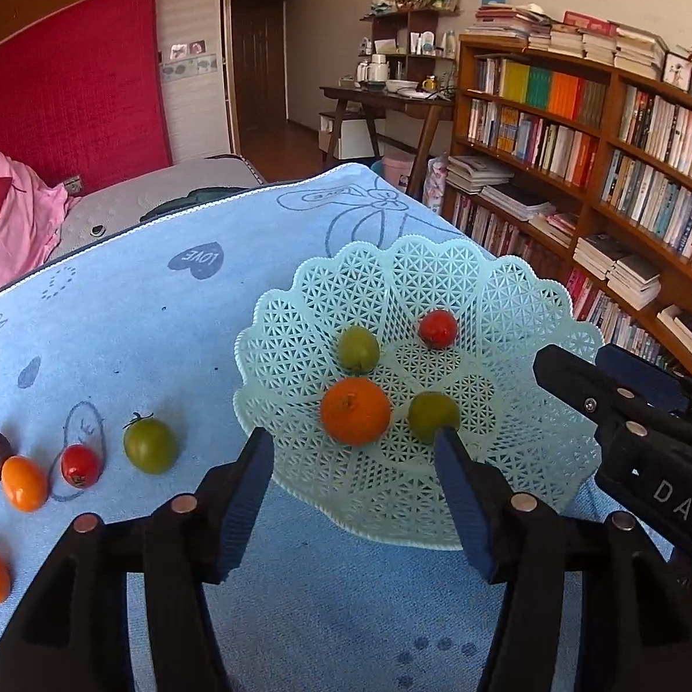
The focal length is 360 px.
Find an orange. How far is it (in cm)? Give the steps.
Position in the image: (355, 405)
Endpoints: (319, 411), (390, 411)
Apparent size = 390 - 319 = 71 px
Real size ≈ 3.9 cm
Distance = focal length × real size / apparent size = 360 × 3.9 / 71 = 19.8 cm
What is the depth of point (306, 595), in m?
0.15
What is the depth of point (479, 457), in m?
0.20
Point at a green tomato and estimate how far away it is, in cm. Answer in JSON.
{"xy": [149, 445], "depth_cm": 17.5}
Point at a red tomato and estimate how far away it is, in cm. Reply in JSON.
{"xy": [79, 462], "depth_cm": 16.5}
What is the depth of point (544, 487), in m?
0.14
